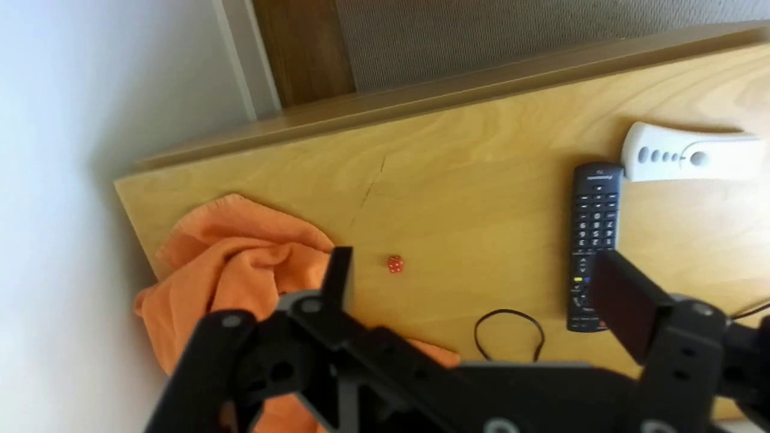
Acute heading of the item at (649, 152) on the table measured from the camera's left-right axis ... 0°
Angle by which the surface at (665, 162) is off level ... 3°
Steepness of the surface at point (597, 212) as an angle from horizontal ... 6°
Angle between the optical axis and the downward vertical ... 22°
